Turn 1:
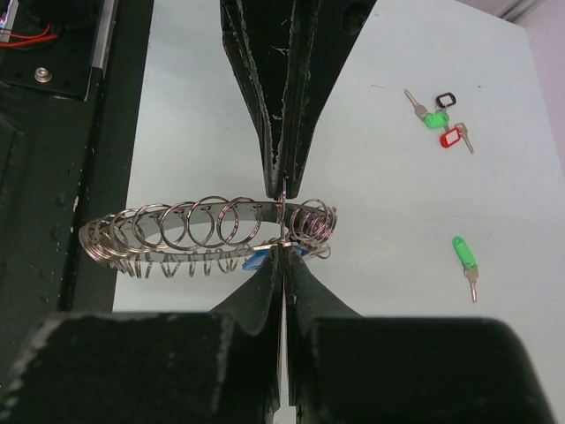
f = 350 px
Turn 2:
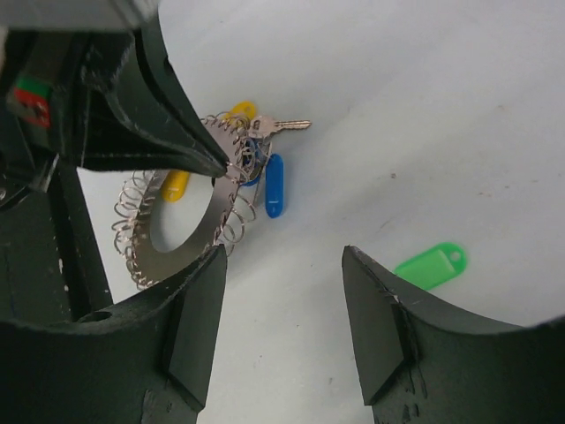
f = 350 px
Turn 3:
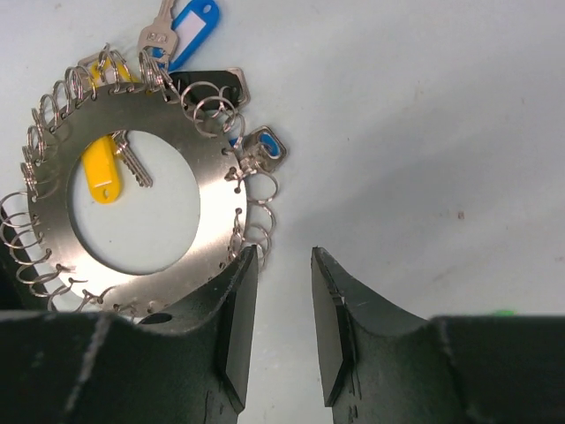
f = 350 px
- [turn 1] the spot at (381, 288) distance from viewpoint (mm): 412
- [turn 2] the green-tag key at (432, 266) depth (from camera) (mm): 218
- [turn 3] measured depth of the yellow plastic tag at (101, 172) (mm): 205
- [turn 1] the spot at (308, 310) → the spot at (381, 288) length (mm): 356
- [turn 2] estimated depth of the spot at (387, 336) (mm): 85
